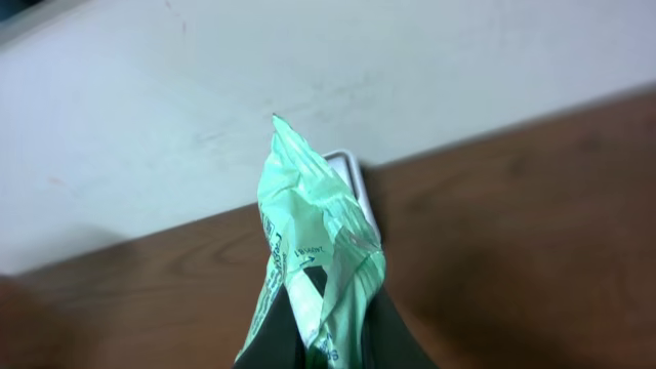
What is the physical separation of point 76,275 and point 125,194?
202 millimetres

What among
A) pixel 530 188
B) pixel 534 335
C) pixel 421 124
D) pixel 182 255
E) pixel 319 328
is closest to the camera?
pixel 319 328

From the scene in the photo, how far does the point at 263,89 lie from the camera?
1.401ft

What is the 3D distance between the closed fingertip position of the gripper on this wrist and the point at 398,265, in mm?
309

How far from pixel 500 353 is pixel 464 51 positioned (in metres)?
0.320

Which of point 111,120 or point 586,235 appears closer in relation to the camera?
point 586,235

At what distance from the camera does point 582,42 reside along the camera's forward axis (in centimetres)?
38.9

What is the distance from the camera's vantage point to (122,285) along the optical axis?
0.540 metres

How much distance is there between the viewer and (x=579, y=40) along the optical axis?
387 mm

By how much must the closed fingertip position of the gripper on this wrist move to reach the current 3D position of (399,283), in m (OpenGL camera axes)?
(0.083, -0.076, -0.274)

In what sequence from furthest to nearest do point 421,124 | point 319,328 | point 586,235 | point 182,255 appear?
point 182,255 → point 421,124 → point 586,235 → point 319,328

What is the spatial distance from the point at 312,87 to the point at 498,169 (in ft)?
0.872

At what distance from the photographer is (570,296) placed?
0.299 metres

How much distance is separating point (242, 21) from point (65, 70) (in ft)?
0.815

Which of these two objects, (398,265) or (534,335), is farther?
(398,265)

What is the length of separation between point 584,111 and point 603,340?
325 mm

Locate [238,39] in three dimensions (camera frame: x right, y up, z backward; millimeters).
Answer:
(-103, 170, -393)

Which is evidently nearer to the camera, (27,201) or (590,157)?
(590,157)

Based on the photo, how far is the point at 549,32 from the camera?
382 mm

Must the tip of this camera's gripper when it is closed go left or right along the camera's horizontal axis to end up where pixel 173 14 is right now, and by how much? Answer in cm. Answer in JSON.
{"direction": "left", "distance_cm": 17.4}

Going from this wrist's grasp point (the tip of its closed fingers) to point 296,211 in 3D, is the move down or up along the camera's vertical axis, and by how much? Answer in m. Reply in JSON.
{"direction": "up", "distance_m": 0.028}

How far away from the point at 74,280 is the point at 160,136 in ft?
1.143

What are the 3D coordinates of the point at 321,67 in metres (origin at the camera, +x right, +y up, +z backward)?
(-0.005, 0.142, -0.406)

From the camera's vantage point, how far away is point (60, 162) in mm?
523

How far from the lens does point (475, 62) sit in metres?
0.396

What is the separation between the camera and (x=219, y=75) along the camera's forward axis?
41.9 cm

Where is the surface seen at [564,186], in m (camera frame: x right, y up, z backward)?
(0.278, -0.003, -0.383)
